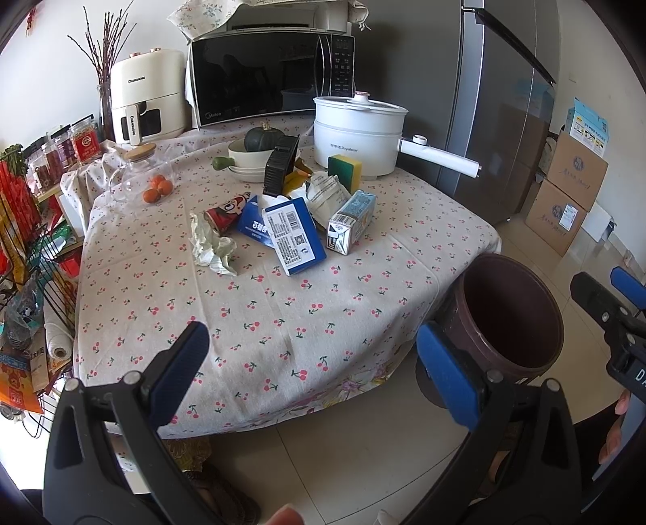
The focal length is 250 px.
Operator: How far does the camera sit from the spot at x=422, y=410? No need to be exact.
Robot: I'd say 44 centimeters.
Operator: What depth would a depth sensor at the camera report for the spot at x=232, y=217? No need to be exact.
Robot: About 37 centimeters from the camera.
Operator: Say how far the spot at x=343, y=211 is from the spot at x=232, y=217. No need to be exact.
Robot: Roughly 17 centimeters.
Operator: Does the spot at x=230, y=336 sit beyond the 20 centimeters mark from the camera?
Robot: Yes
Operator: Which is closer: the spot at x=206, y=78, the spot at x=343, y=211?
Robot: It looks like the spot at x=343, y=211 is nearer.
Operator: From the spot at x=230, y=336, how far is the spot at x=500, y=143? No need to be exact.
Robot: Estimated: 88 centimeters.
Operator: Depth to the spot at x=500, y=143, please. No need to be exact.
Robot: Its depth is about 56 centimeters.
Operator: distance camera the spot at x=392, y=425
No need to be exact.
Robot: Somewhere near 42 centimeters.
